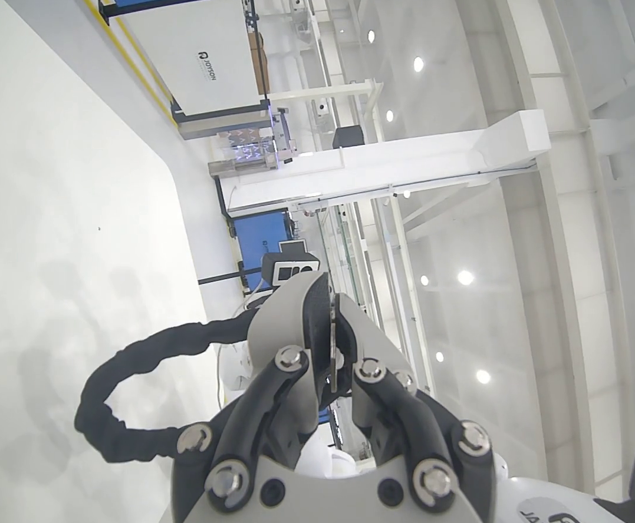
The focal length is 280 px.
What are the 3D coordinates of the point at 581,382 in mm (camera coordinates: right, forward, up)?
(3693, 3410, -1657)

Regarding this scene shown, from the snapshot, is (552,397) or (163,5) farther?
(552,397)

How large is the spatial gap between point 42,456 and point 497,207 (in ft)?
17.907

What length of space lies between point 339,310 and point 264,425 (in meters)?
0.053

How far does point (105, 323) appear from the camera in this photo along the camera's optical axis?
1.101ft

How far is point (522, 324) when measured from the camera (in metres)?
4.108

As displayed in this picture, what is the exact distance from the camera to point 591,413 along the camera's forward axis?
3.247 metres

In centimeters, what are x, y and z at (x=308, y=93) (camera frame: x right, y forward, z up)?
(-14.3, 486.5, 275.3)

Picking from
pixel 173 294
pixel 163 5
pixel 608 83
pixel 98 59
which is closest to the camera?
pixel 173 294

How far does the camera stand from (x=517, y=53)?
3906 millimetres

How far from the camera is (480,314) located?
482.8cm

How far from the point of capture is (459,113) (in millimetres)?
4665

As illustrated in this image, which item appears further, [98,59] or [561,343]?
[561,343]

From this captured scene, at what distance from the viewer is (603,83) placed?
3.375m

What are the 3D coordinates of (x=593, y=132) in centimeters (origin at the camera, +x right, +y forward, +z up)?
(391.6, 374.2, 189.0)

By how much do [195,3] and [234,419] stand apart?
10.229ft

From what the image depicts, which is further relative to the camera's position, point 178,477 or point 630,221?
point 630,221

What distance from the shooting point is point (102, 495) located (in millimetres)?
246

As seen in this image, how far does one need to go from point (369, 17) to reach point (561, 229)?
16.730 feet

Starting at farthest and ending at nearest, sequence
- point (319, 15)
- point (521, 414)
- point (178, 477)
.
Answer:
point (319, 15) → point (521, 414) → point (178, 477)

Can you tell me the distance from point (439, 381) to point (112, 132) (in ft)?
21.479

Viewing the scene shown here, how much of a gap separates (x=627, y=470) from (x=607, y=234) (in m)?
3.415

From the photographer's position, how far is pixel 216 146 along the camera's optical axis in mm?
4471
